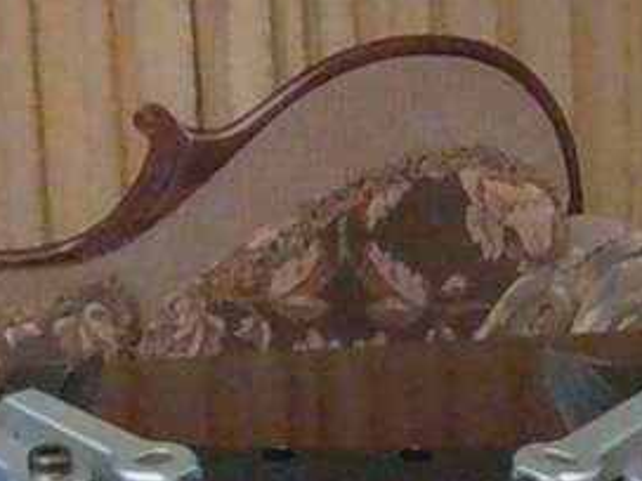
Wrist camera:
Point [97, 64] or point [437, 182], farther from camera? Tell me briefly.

Point [97, 64] sits farther back.

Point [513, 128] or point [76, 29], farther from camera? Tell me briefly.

Point [76, 29] sits farther back.

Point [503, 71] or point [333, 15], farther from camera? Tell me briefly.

Point [333, 15] sits farther back.

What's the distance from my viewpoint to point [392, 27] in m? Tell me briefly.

2.3 m, roughly.

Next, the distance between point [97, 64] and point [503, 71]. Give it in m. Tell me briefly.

1.0 m

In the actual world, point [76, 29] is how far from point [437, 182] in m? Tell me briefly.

Estimated: 1.1 m.

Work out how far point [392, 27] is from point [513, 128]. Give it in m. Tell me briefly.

0.6 m or so.

